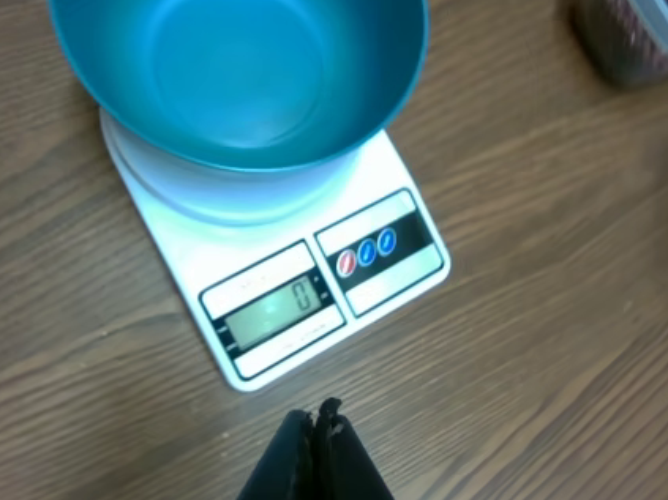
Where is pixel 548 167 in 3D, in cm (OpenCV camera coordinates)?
(15.3, -5.8, 36.9)

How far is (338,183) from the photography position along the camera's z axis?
30.1cm

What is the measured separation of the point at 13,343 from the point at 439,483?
0.253 m

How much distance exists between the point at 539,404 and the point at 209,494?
21.1cm

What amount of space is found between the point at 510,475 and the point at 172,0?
13.38 inches

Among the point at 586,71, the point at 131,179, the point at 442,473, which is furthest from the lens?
the point at 586,71

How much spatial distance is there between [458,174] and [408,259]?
0.262 feet

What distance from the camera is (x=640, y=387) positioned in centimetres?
35.2

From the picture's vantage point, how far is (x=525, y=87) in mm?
378

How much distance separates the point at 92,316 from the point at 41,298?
0.028 meters

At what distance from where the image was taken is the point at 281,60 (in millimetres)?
290

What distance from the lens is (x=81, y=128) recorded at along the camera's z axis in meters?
0.296

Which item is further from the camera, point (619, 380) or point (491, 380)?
point (619, 380)

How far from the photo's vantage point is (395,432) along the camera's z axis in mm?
305

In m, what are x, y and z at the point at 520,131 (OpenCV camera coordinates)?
(0.133, -0.084, 0.369)

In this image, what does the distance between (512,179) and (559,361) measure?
5.02 inches

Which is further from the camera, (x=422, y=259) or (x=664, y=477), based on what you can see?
(x=664, y=477)

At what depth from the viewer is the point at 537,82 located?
0.381 metres

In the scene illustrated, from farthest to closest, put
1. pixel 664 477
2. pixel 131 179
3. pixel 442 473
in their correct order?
pixel 664 477 → pixel 442 473 → pixel 131 179

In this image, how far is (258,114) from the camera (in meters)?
0.283

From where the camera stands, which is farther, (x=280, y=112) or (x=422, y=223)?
(x=422, y=223)

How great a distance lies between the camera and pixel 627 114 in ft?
1.299

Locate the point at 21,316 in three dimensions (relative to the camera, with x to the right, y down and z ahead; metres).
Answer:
(-0.167, 0.035, 0.269)
